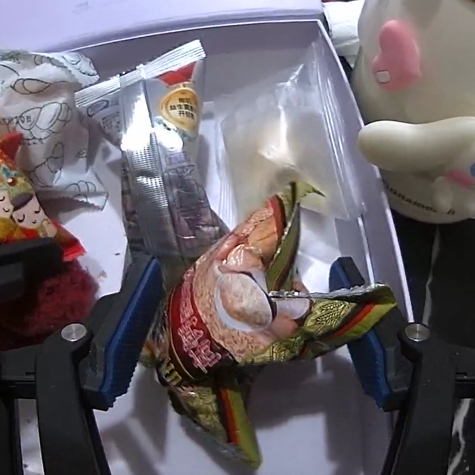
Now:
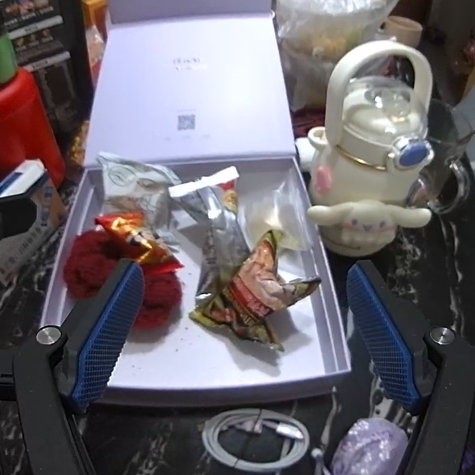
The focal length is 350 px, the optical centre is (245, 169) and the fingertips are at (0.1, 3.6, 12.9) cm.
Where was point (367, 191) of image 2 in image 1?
out of view
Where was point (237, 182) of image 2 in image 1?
[201, 69]
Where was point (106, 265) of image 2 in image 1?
out of view
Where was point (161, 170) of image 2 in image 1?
[62, 60]
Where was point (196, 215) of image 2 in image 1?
[111, 142]
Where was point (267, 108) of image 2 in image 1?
out of view
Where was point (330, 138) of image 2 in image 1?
out of view
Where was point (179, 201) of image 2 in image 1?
[87, 115]
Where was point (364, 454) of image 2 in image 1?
out of view
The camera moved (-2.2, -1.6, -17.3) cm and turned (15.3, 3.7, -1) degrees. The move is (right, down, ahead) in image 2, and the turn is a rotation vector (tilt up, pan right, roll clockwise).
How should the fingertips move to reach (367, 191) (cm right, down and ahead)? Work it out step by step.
In image 1: out of view, so can't triangulate
Estimated depth ≈ 25.8 cm
Right of the camera ≈ 9.4 cm
Down from the camera ≈ 1.7 cm
Offset = (right, down, depth) − fingertips = (9.4, 1.7, 25.8) − (0.1, 3.6, 12.9) = (9.3, -1.9, 12.9) cm
Is that point where the fingertips would close? no
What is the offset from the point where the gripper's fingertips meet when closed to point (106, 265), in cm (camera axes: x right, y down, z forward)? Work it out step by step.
In image 1: out of view, so can't triangulate
Estimated depth ≈ 25.9 cm
Right of the camera ≈ -11.3 cm
Down from the camera ≈ 7.7 cm
Offset = (right, down, depth) − fingertips = (-11.3, 7.7, 25.9) − (0.1, 3.6, 12.9) = (-11.4, 4.1, 13.0) cm
Is that point where the fingertips would close? no
